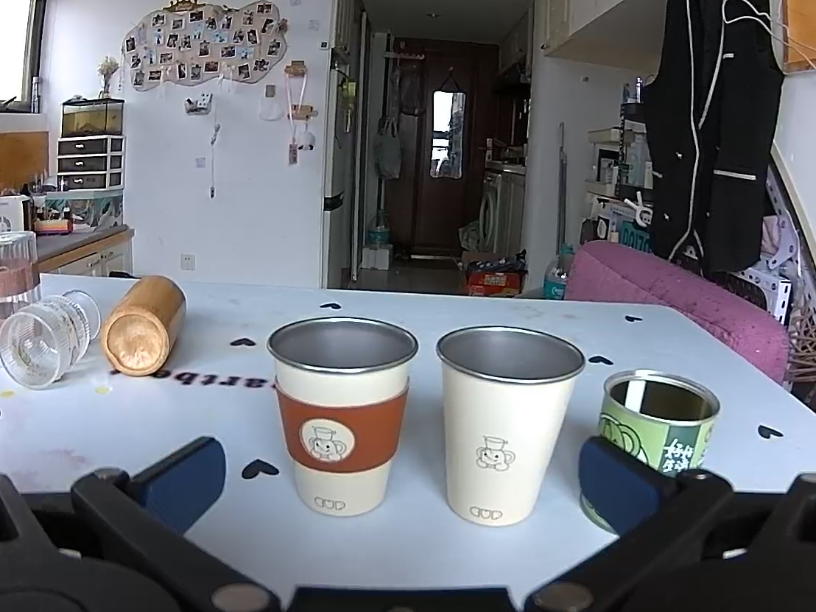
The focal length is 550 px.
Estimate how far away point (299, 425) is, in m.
0.29
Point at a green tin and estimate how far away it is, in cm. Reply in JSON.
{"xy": [660, 428], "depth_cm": 27.1}
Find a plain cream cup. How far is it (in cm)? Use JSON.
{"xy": [506, 425], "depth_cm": 27.7}
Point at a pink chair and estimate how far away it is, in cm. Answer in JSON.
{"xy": [675, 296], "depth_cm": 86.4}
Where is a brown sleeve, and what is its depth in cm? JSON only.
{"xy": [342, 417], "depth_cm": 28.0}
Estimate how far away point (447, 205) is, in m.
4.67
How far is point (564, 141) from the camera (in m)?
2.46
